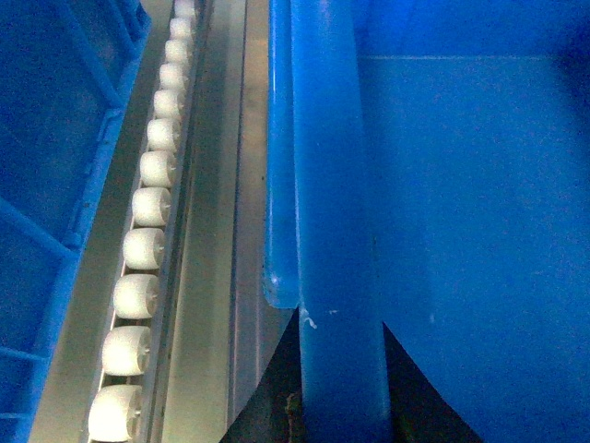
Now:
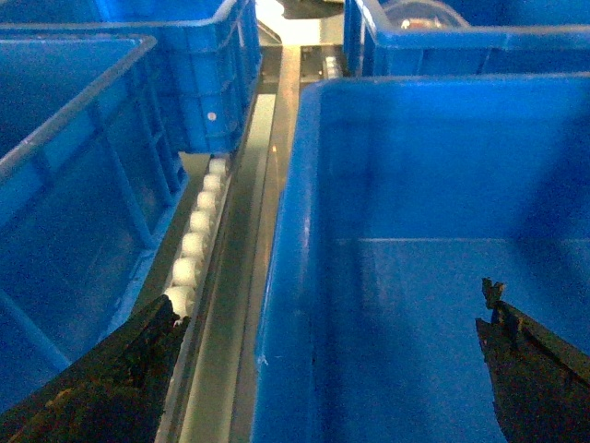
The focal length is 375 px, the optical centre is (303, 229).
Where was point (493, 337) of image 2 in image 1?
on the gripper
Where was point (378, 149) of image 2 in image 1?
out of view
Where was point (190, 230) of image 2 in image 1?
[161, 88]
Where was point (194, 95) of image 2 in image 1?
out of view
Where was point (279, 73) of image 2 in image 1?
out of view
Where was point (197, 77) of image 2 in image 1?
out of view
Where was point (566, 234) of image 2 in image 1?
out of view
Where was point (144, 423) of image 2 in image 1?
on the gripper
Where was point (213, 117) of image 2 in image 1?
out of view
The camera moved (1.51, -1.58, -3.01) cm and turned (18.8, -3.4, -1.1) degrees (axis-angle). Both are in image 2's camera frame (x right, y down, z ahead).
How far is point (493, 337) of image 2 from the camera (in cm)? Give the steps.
Same point in image 1: it moves with the camera, so can't triangulate
Depth ≈ 9.4 cm
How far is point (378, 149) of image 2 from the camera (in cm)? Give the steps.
Same point in image 1: out of view, so can't triangulate
Depth ≈ 30.2 cm
